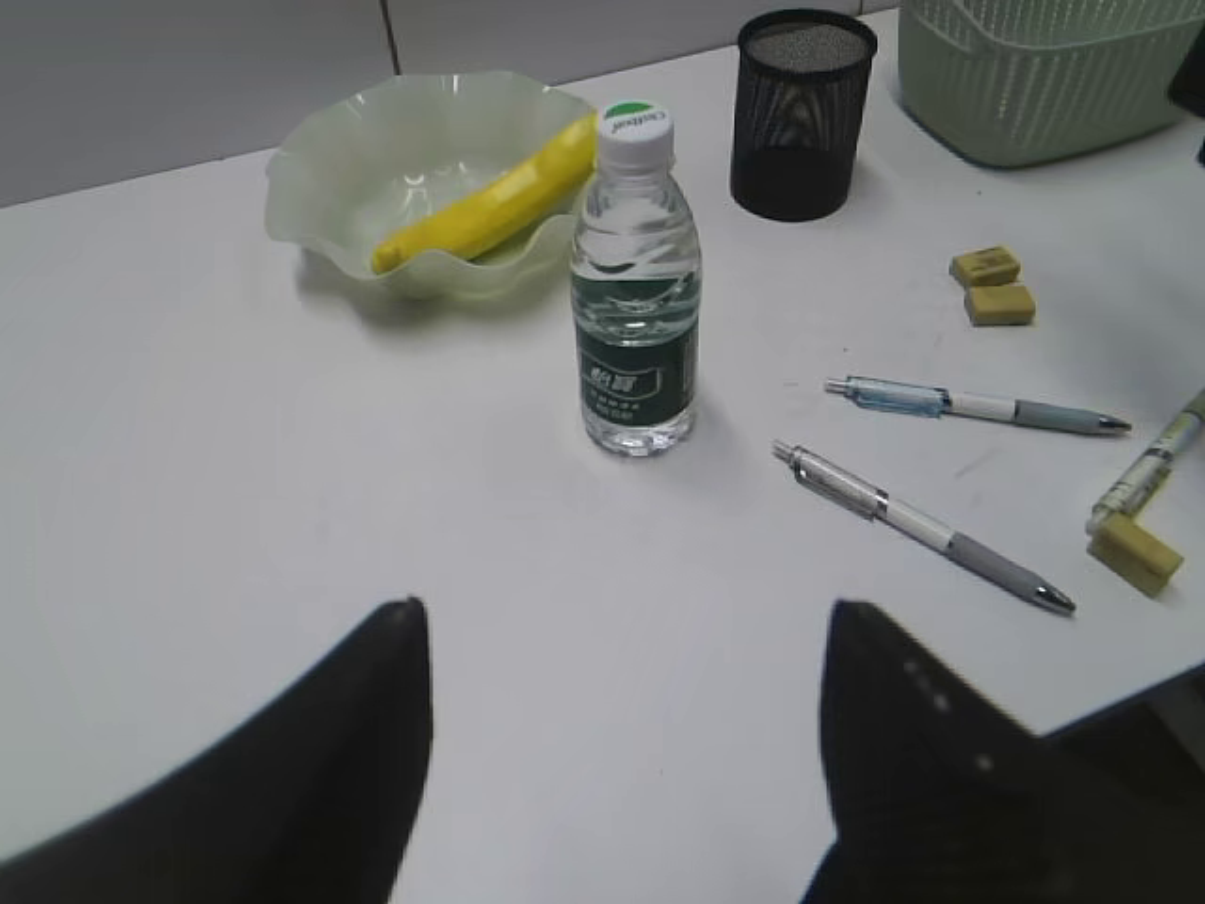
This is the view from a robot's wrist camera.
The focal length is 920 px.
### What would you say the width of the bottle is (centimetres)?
about 5.5 cm

